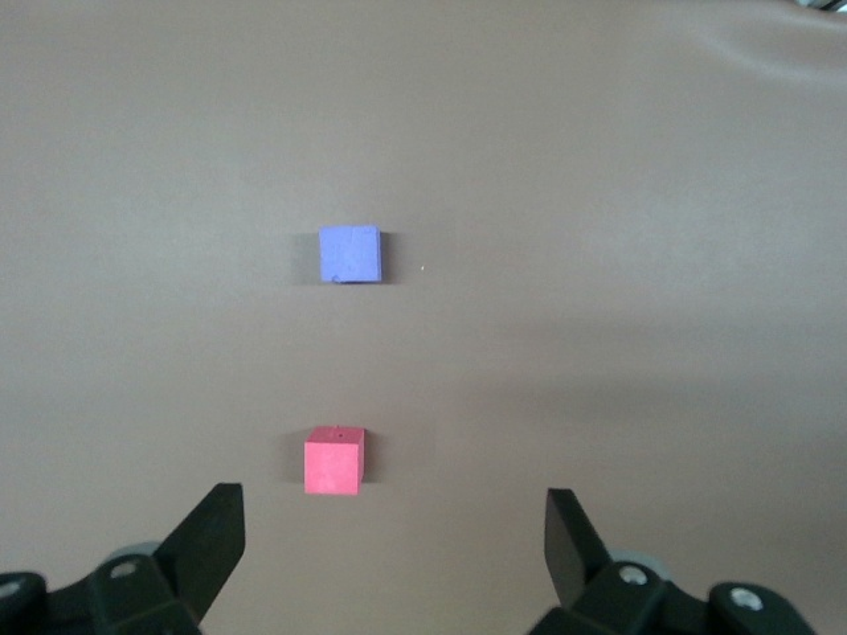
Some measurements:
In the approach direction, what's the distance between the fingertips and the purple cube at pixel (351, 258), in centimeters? Approx. 39.9 centimeters.
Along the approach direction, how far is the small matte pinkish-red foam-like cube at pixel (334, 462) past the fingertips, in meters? 0.397 meters or so.
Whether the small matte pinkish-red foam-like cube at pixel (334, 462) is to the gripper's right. no
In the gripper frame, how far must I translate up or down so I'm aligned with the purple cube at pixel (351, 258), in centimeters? In the gripper's frame, the vertical correction needed to align with the purple cube at pixel (351, 258) is 9.7 centimeters up.
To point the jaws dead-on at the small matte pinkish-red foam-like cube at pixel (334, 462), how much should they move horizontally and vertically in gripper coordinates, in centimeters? It's 9.5 centimeters to the left and 12.8 centimeters down in the gripper's frame.
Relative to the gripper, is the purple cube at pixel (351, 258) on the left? yes
